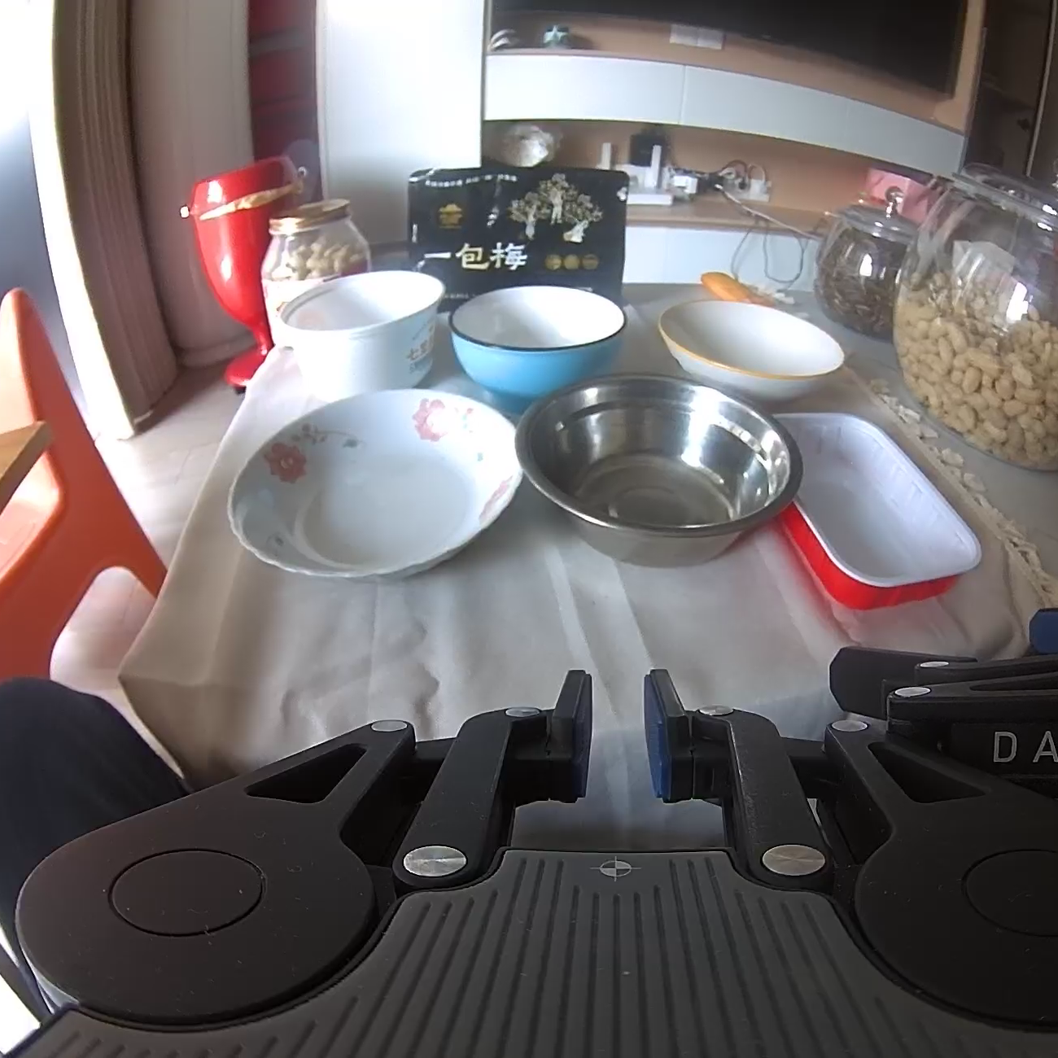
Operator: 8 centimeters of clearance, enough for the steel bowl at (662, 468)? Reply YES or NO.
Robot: NO
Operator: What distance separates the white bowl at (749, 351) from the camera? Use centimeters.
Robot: 52.2 centimeters
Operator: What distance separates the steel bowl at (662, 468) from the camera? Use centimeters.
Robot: 43.2 centimeters
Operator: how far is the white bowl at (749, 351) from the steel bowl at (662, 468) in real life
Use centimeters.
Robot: 17.2 centimeters
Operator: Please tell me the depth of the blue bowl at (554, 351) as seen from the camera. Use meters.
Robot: 0.410 meters
